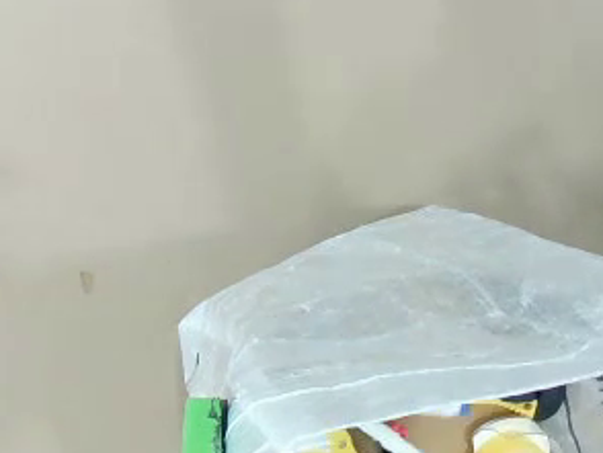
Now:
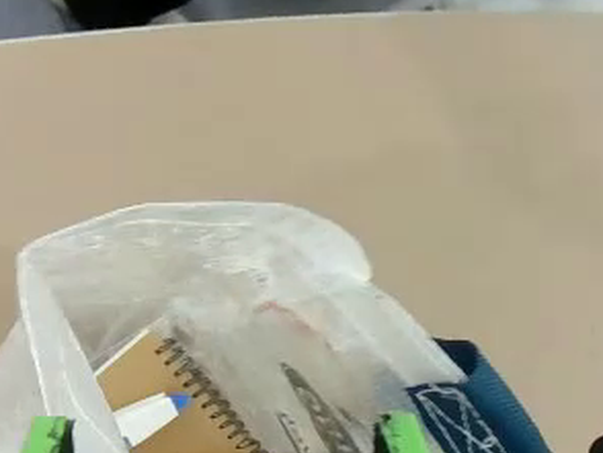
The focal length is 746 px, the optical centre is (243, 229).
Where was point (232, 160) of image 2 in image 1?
[473, 50]
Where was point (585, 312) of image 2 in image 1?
out of view
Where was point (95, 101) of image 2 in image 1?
out of view
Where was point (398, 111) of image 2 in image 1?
out of view
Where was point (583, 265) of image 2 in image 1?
out of view
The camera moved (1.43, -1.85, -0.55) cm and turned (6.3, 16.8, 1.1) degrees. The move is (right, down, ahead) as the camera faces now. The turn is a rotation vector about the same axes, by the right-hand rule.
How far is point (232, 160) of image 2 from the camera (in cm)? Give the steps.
Same point in image 1: (473, 50)
Lens distortion: too large to triangulate
Depth by eye ≈ 49.6 cm
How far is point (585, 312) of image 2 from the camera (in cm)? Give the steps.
Same point in image 1: out of view, so can't triangulate
Depth by eye ≈ 64.1 cm
